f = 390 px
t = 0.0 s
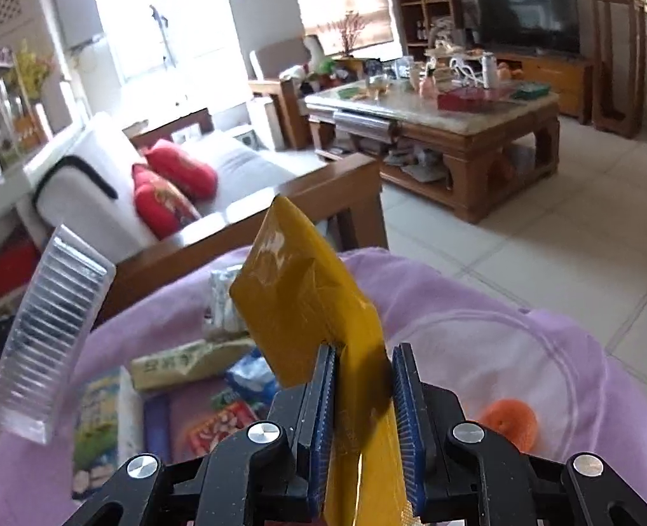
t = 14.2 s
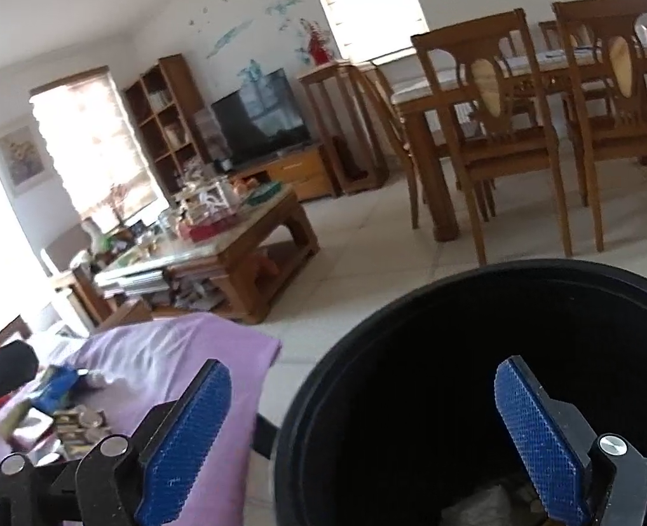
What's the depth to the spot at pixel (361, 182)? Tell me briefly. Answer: 338.7 cm.
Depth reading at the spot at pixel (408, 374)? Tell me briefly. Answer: About 31.8 cm from the camera.
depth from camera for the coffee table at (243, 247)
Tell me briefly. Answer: Roughly 202.0 cm.
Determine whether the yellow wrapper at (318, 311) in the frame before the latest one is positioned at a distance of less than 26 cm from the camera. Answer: yes
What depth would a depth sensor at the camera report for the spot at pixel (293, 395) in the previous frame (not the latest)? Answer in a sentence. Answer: It's 9.6 cm away.
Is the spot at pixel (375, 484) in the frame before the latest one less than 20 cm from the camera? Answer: yes
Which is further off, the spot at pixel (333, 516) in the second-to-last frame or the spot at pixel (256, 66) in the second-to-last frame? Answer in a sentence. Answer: The spot at pixel (256, 66) in the second-to-last frame is the more distant one.
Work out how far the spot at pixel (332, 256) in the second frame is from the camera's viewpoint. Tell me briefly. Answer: Estimated at 245.2 cm.
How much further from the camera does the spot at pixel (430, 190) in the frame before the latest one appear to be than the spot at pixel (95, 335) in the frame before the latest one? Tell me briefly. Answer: About 151.3 cm.
